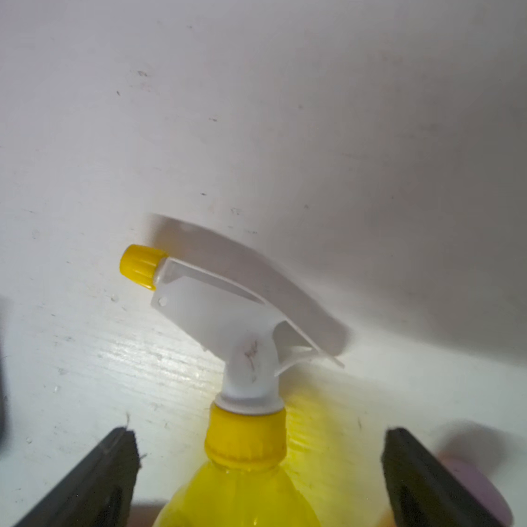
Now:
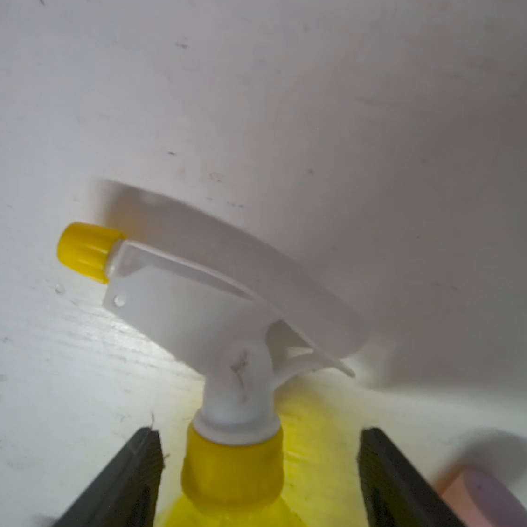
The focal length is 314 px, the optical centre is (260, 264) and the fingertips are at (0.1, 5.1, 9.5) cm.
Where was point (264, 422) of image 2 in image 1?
[270, 399]
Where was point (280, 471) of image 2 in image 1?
[283, 441]
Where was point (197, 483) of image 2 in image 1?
[216, 445]
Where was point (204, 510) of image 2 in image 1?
[222, 467]
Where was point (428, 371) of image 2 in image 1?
[407, 367]
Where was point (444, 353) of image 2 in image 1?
[419, 351]
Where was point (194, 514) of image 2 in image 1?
[214, 472]
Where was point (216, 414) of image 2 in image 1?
[232, 391]
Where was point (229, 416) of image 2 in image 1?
[242, 392]
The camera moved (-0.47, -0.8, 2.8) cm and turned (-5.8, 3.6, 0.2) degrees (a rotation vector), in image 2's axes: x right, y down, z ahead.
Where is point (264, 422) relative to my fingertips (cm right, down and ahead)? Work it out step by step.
In image 1: (270, 399)
Lens distortion: small
With the camera's turn undone = (270, 399) rotated by (5.8, -3.6, -0.2) degrees = (251, 363)
Disparity in y = 363 - 422 = -59 px
Pixels from centre = 363 - 264 = 99 px
Depth = (focal length · move down - pixels from centre · move ahead) / disparity = (314 · (-0.8) - 99 · 2.8) / (-59) = (-251.2 - 277.2) / (-59) = -528.4 / (-59) = 9.0 cm
Right of the camera ≈ 0.1 cm
Down from the camera ≈ 4.2 cm
From the fingertips = (right, down, depth) - fingertips = (0.1, 4.2, 9.0) - (0.1, 5.1, 9.5) = (0.0, -0.9, -0.5) cm
Would closing now pinch that exact spot? maybe
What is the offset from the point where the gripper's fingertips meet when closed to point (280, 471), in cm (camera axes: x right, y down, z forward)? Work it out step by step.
In image 1: (283, 441)
Lens distortion: small
With the camera's turn undone = (283, 441) rotated by (5.8, -3.6, -0.2) degrees = (263, 401)
Disparity in y = 401 - 471 = -70 px
Pixels from centre = 401 - 264 = 137 px
Depth = (focal length · move down - pixels from centre · move ahead) / disparity = (314 · (-0.8) - 137 · 2.8) / (-70) = (-251.2 - 383.6) / (-70) = -634.8 / (-70) = 9.1 cm
Right of the camera ≈ 0.6 cm
Down from the camera ≈ 5.6 cm
From the fingertips = (right, down, depth) - fingertips = (0.6, 5.6, 9.1) - (0.1, 5.1, 9.5) = (0.5, 0.5, -0.4) cm
Would closing now pinch that exact spot? yes
